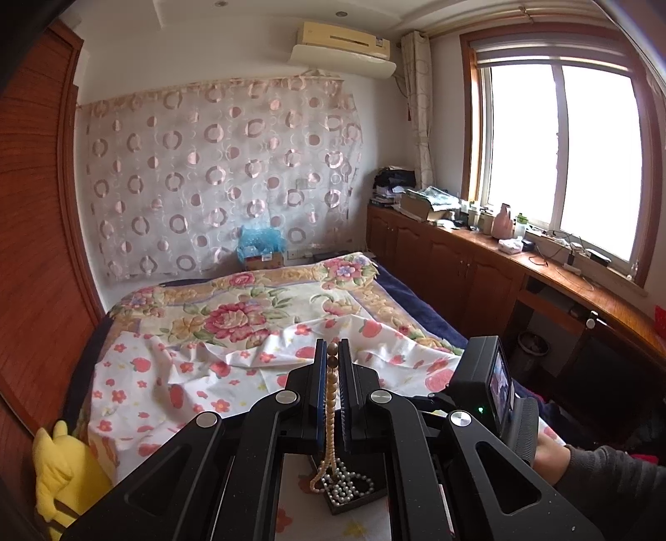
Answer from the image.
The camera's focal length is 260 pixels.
camera depth of the spot at pixel column 417, row 142 (feet): 5.9
range to the spot at pixel column 174, row 418 (feet): 1.8
lens-to-spot at pixel column 212, row 245 distance (feet): 6.0
the spot at pixel column 182, row 88 depth value (feet): 3.9
closest to lens, the spot at pixel column 329, row 134 or the spot at pixel column 243, row 80: spot at pixel column 243, row 80
Distance (the spot at pixel column 174, row 418, the spot at pixel column 420, row 206) (feet): 5.9
